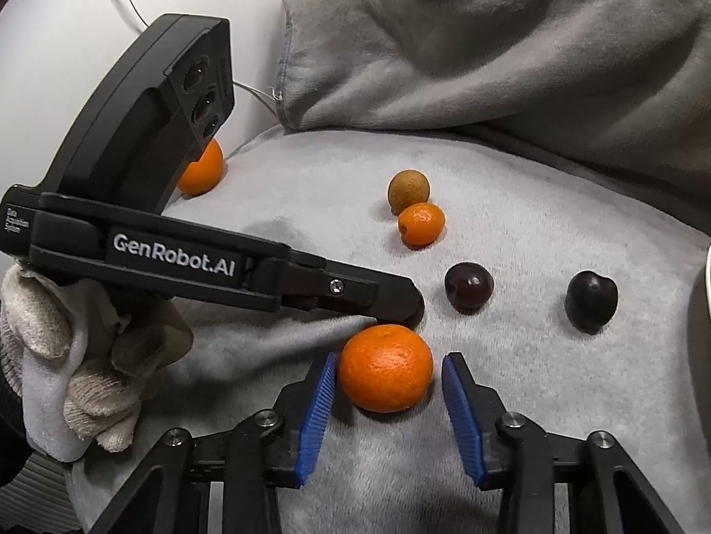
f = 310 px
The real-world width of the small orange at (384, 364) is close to 3.6 centimetres.
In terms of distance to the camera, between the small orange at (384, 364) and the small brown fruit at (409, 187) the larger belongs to the small brown fruit.
